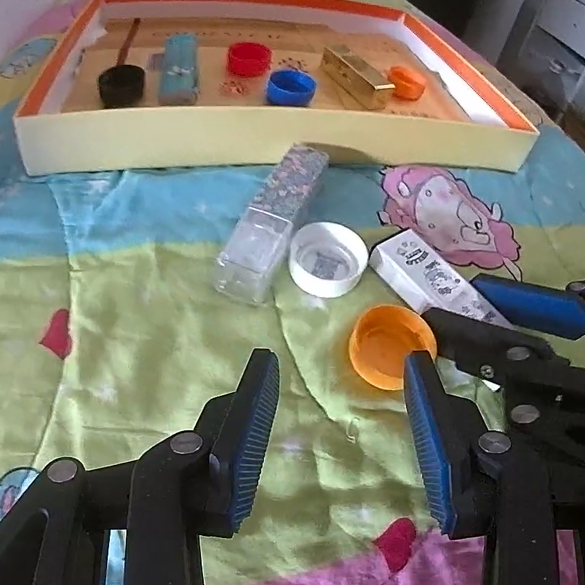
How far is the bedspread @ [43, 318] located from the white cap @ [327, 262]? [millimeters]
113 millimeters.
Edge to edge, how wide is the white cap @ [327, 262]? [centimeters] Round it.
3 centimeters.
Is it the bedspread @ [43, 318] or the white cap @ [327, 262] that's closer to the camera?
The bedspread.
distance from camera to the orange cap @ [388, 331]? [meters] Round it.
0.15 meters.
